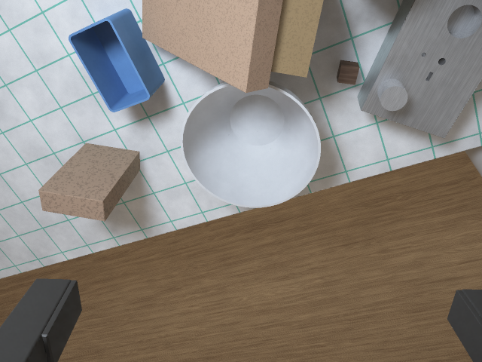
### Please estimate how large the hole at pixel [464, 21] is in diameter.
Roughly 3.4 centimetres

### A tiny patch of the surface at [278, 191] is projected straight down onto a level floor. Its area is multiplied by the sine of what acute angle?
Roughly 14 degrees

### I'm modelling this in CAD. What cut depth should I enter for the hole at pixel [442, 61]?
Roughly 1.6 centimetres

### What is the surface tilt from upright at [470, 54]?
Roughly 90 degrees

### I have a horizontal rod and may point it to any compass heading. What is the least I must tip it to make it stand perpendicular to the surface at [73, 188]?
Roughly 0 degrees

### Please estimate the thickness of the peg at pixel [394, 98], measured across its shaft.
Roughly 2.9 centimetres

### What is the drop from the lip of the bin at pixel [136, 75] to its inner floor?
Roughly 6.1 centimetres

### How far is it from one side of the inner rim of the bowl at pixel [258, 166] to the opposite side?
Roughly 16.4 centimetres

